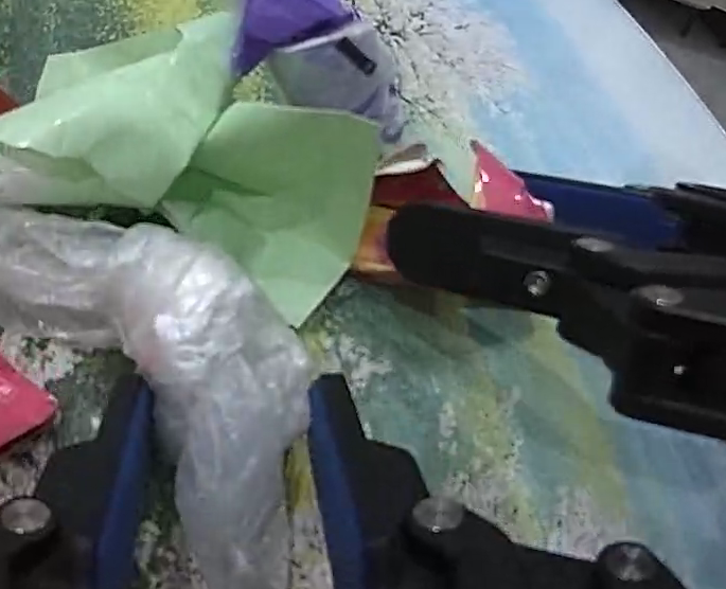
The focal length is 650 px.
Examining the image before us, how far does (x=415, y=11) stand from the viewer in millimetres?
268

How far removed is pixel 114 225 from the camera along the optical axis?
12.3 centimetres

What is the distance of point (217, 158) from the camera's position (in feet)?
0.440

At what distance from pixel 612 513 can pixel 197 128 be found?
0.465 feet

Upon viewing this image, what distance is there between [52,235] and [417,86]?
156mm

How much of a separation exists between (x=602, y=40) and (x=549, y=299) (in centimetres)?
26.2

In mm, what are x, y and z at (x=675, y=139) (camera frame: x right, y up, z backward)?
(157, 70, -289)

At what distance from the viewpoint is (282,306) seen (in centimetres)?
14.8

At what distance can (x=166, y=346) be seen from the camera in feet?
0.359

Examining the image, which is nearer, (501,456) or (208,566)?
(208,566)

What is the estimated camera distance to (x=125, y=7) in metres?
0.205

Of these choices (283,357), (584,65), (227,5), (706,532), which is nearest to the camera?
(283,357)

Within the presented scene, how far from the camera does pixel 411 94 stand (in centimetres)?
22.8

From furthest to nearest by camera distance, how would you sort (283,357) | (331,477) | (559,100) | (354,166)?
(559,100) → (354,166) → (283,357) → (331,477)

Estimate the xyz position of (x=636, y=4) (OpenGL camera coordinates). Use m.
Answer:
(0.900, 0.860, -1.775)

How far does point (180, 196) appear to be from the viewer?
0.138 metres

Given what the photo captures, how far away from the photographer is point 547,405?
0.562 feet

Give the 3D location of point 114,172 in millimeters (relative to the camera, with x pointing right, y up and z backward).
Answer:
(-49, 24, -121)

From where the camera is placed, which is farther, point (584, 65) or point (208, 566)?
point (584, 65)

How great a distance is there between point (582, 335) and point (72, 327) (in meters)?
0.100

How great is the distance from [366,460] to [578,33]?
29.6 cm

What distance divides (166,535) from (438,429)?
6.8 cm
